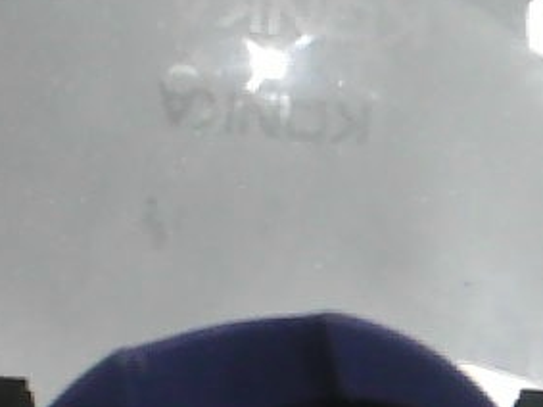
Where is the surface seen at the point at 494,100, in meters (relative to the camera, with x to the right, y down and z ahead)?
(0.035, -0.016, 0.151)

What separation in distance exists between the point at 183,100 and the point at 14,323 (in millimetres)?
45

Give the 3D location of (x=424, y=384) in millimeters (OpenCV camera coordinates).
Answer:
(16, 19, 97)

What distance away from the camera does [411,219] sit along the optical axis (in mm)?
153

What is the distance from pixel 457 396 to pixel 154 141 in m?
0.071

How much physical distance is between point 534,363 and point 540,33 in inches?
2.16

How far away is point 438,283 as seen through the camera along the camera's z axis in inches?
6.14

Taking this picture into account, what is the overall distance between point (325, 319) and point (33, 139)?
2.72 inches

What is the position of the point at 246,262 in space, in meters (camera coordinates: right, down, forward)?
(-0.004, 0.010, 0.153)

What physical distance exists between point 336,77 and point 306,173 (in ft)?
0.052

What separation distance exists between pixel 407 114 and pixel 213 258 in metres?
0.039

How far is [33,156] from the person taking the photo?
0.148 metres

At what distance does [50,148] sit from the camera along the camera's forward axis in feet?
0.484

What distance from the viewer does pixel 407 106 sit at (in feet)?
0.492

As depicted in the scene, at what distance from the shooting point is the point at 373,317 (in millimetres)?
156

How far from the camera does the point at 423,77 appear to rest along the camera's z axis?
149 millimetres

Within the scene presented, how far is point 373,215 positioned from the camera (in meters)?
0.153

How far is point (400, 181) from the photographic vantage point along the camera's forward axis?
152mm
